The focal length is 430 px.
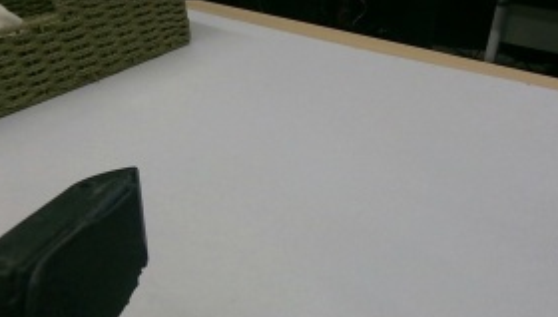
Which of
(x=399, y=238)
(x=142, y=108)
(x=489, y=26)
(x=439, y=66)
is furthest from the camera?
(x=489, y=26)

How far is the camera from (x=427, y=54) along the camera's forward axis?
554mm

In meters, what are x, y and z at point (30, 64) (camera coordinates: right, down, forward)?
(-0.228, -0.087, 0.418)

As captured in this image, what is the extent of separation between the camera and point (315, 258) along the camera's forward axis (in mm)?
255

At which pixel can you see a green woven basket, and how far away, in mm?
(92,0), 442 mm

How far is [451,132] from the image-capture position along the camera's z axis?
35.8 centimetres

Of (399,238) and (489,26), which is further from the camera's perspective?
(489,26)

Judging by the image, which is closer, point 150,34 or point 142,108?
point 142,108

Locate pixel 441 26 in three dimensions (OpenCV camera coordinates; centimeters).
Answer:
(68.4, -55.3, 176.4)

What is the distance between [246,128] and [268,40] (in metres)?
0.21

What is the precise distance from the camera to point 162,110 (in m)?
0.41

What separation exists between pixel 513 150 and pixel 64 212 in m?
0.34

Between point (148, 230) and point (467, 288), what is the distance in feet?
0.64

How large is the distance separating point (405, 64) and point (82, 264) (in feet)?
1.51

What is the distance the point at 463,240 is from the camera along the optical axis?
259 millimetres

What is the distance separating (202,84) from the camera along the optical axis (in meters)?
0.46

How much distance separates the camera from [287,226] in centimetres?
27.8

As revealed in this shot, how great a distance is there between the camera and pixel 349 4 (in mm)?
2008
